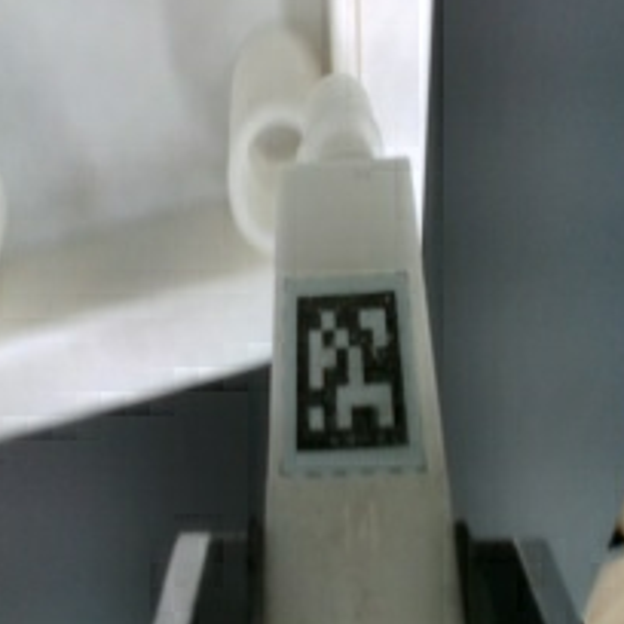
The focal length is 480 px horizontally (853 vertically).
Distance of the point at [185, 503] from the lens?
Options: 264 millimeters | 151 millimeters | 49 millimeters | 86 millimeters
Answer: 264 millimeters
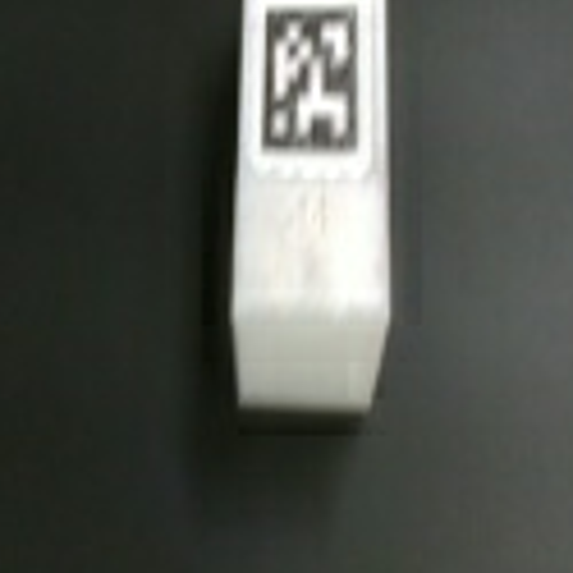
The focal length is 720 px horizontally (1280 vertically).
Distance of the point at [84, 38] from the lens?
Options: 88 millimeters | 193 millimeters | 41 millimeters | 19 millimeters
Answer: 193 millimeters
